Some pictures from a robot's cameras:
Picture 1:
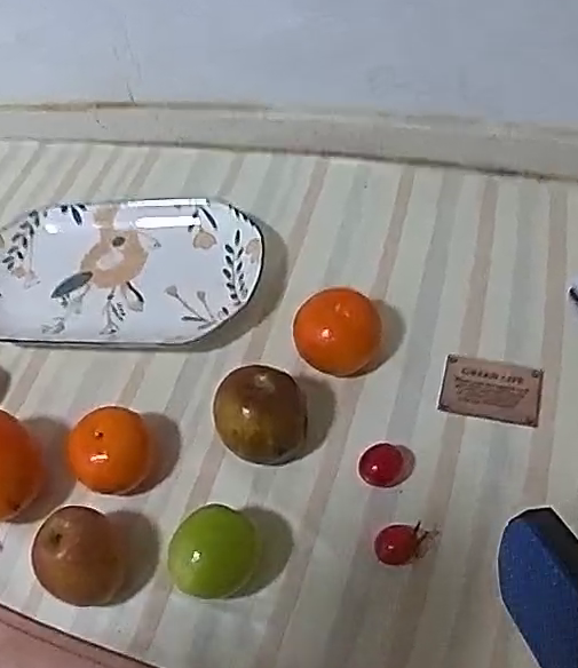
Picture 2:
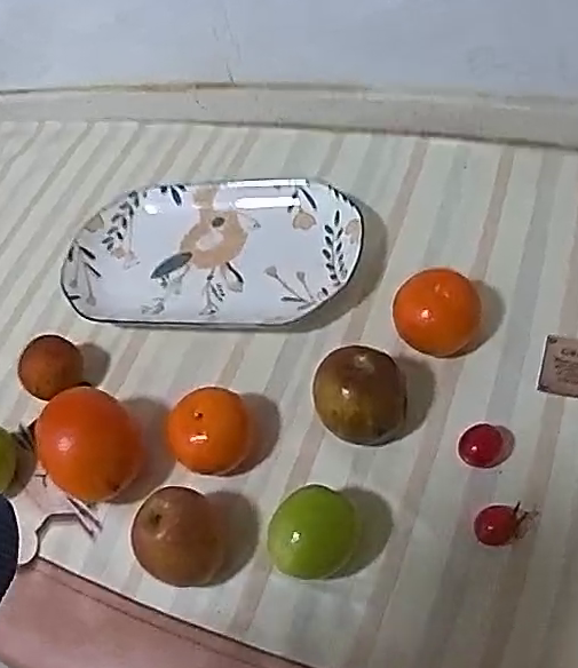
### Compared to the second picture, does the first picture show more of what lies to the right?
yes

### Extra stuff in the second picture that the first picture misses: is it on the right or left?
left

